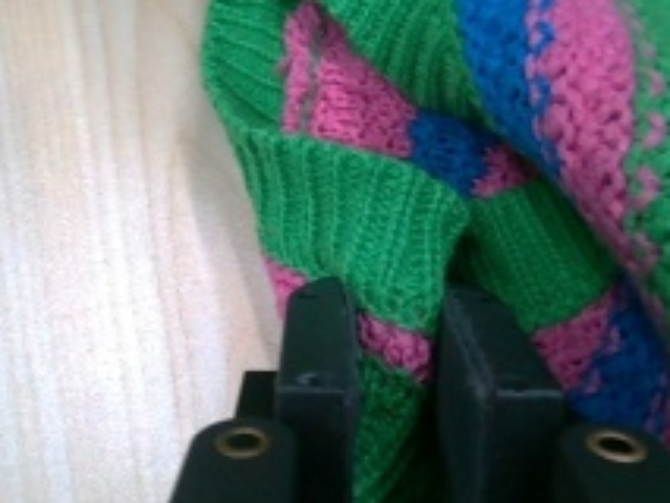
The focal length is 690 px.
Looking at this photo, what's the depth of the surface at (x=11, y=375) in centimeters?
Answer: 12.6 cm.
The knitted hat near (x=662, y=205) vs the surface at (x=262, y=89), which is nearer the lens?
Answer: That's the knitted hat near (x=662, y=205).
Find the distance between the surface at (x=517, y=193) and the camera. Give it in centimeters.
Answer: Estimated at 9.4 cm.
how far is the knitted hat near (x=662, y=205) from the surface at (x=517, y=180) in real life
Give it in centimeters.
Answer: roughly 2.4 cm
